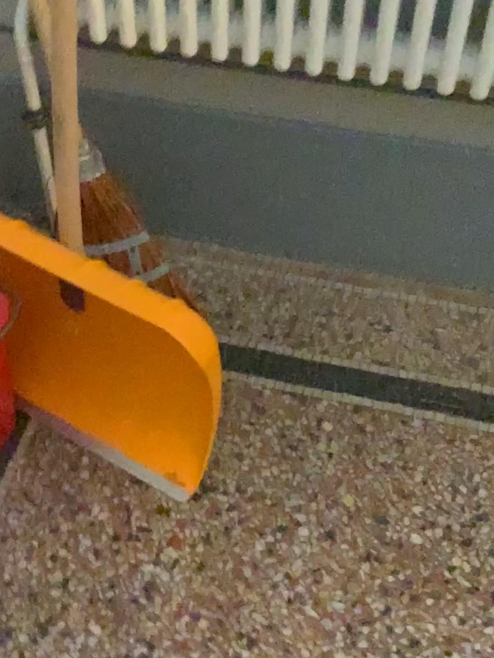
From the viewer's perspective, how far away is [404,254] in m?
1.70

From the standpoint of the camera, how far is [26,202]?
5.99 feet

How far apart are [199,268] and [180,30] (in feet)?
1.52

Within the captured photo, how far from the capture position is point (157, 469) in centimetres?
148

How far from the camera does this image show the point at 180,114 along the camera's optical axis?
1.61 meters

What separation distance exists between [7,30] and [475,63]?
0.74 metres

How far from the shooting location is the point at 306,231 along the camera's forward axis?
1717 millimetres

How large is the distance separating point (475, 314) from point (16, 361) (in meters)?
0.77

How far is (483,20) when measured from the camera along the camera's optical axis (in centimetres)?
132

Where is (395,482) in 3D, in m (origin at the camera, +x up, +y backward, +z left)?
(-0.23, -1.48, -0.22)

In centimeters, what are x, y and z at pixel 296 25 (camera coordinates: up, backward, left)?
(42, -138, -7)

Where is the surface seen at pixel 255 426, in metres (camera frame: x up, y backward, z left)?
(-0.15, -1.55, -0.01)

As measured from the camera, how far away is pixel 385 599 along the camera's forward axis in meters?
1.36

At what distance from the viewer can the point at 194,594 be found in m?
1.36

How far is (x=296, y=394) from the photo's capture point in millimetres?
1585
